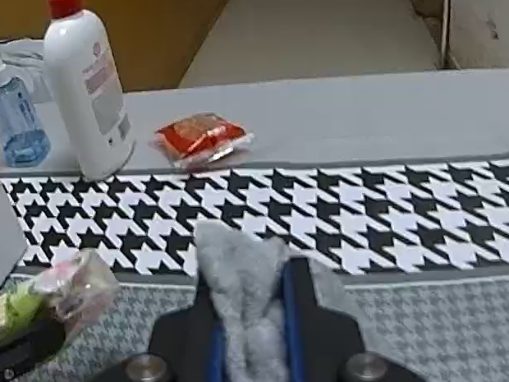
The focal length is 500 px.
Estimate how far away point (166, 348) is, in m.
0.085
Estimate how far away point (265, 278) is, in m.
0.105
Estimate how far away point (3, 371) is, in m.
0.180
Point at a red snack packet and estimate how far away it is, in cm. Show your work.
Location: (200, 140)
Opposite edges: (163, 152), (239, 126)
Size in pixels = sqrt((239 - 163)**2 + (152 - 126)**2) = 80 px
True size ~ 7.2 cm
Distance from the camera = focal length * true size / size in pixels = 500 * 7.2 / 80 = 45.0 cm
